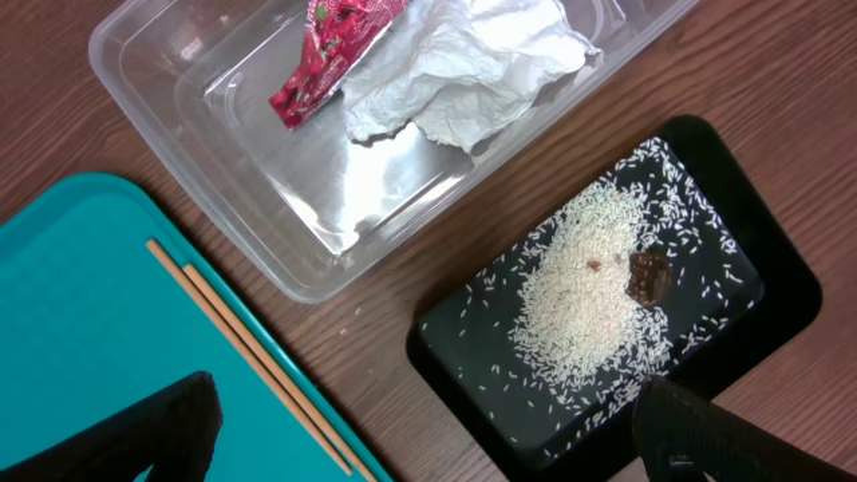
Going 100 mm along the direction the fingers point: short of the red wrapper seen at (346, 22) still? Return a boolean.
True

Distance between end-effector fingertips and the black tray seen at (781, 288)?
380 mm

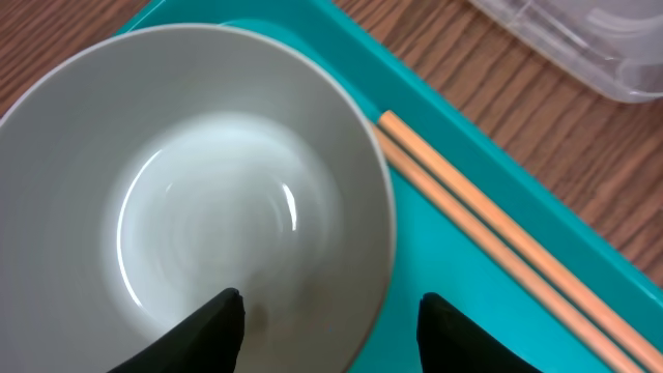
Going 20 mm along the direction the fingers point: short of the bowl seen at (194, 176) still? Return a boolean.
True

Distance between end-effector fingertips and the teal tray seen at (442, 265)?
62 mm

